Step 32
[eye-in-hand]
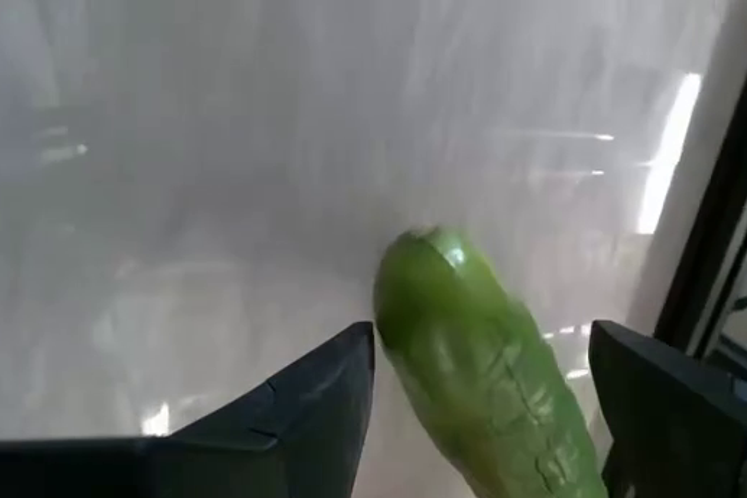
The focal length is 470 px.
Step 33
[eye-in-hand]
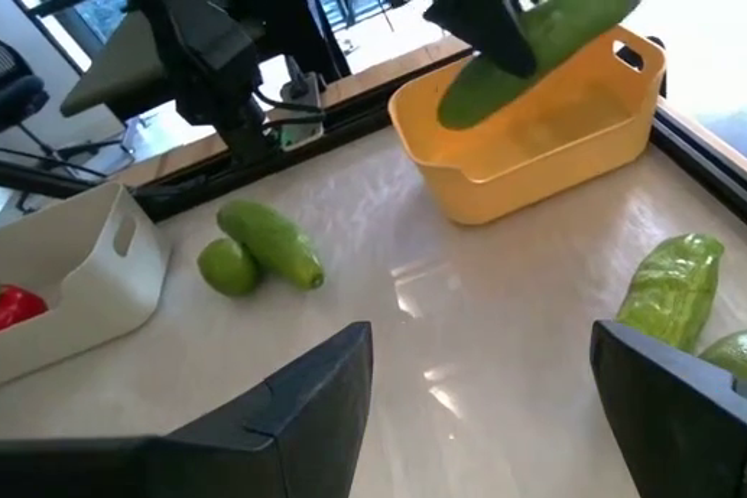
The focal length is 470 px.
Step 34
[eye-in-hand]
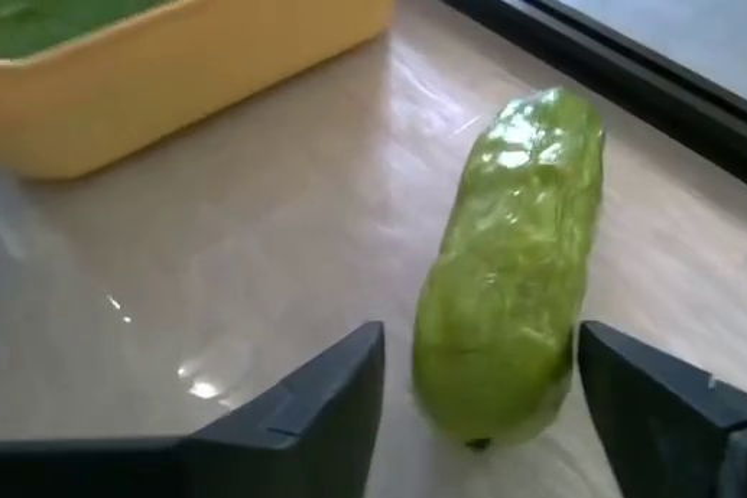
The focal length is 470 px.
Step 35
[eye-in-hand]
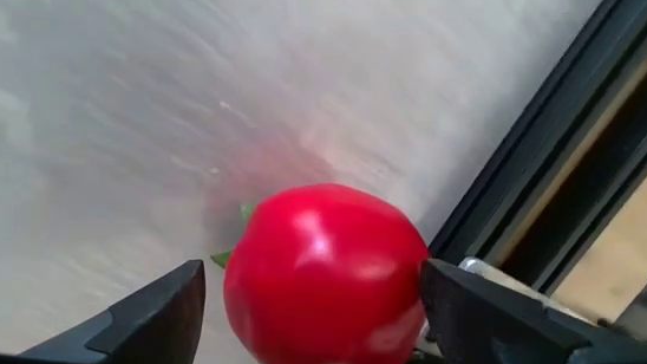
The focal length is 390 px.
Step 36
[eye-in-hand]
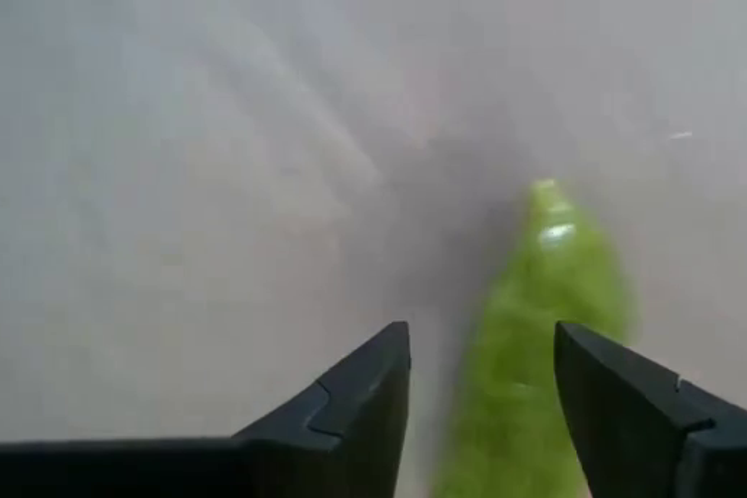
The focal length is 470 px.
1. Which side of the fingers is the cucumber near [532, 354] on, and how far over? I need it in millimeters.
right by 19mm
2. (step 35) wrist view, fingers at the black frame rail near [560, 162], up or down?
up
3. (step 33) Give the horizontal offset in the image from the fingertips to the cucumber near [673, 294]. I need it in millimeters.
right by 114mm
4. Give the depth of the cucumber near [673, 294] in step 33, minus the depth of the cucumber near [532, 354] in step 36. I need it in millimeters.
94mm
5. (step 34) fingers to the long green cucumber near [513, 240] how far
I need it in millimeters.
about 25mm
